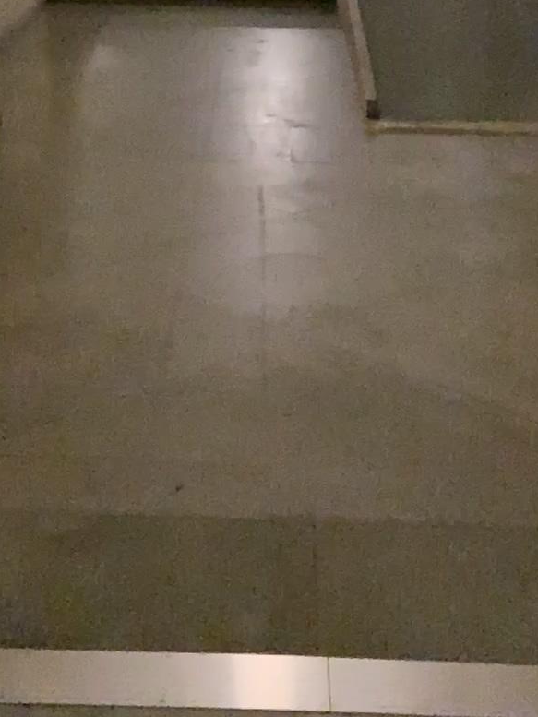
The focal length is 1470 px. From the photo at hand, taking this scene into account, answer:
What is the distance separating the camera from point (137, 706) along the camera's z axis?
256cm

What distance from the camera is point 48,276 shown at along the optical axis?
14.8 ft

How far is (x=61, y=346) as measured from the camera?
4.03 m

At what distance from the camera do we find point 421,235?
16.2 ft

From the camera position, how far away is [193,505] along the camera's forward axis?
10.6 ft

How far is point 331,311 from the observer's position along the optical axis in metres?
4.30

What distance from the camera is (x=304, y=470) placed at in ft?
11.1
